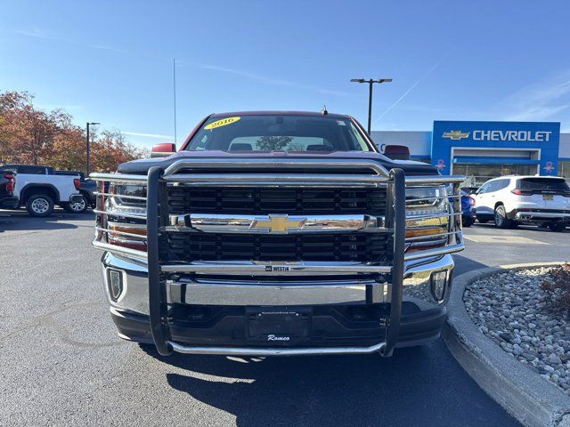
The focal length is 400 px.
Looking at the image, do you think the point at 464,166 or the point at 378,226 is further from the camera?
the point at 464,166

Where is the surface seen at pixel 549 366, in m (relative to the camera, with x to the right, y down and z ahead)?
(1.85, 1.08, 2.81)

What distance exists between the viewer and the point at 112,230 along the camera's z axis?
2.39 meters

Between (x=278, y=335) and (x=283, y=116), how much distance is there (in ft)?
8.67

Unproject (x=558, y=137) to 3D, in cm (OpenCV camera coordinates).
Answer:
(2163, -601, 3159)

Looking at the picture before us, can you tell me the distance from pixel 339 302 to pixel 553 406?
1.37 metres

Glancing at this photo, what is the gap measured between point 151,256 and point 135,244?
302mm

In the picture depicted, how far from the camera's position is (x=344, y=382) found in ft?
9.11

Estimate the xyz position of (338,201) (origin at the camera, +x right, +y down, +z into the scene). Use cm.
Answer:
(30, -7, 224)

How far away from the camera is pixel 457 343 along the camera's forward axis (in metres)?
3.25

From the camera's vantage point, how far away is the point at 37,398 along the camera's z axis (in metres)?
2.54

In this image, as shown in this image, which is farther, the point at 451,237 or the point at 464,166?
the point at 464,166

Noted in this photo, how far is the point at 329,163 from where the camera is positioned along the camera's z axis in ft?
6.95

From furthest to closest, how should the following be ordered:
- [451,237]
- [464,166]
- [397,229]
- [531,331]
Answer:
[464,166], [531,331], [451,237], [397,229]

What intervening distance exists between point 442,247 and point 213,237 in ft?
4.46

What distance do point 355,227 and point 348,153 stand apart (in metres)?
0.82

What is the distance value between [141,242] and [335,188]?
1.15 meters

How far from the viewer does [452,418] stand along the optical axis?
7.88 feet

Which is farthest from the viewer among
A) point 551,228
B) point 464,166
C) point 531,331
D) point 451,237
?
point 464,166

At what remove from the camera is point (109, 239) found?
2461 millimetres

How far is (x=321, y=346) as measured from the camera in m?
2.21

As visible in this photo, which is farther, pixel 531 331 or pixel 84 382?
pixel 531 331

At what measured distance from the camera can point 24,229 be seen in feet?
34.6
